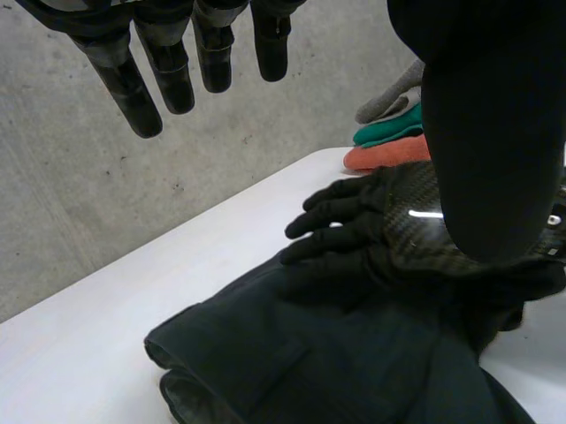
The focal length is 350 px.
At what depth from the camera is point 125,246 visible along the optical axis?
0.658 meters

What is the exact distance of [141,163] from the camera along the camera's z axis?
66.4cm

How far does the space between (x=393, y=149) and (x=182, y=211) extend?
1.429ft

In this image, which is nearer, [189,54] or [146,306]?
[146,306]

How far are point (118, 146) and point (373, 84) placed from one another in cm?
84.0

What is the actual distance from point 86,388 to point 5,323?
0.308 metres

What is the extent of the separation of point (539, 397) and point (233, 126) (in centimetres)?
71.3

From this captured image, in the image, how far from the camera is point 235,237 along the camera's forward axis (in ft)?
1.893

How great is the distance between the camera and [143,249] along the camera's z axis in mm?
658

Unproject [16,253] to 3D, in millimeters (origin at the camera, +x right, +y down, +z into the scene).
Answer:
(-425, 61, 546)

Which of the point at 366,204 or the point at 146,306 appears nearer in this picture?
the point at 366,204

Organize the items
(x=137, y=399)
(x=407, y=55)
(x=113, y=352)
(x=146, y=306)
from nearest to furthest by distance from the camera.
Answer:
(x=137, y=399)
(x=113, y=352)
(x=146, y=306)
(x=407, y=55)

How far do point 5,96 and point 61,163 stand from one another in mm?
119

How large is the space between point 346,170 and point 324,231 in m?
0.506

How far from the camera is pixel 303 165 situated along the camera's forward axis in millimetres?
870

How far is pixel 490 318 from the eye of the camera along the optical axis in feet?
0.767

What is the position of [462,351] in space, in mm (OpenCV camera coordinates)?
(119, 91, 229)

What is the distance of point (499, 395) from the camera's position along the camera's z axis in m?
0.210

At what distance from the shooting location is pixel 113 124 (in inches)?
24.51

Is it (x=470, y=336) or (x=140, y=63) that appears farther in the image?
(x=140, y=63)

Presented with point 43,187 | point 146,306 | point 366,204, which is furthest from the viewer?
point 43,187

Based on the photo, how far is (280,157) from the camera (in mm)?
898

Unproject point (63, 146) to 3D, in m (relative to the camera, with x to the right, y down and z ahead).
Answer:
(-0.368, -0.115, 0.574)
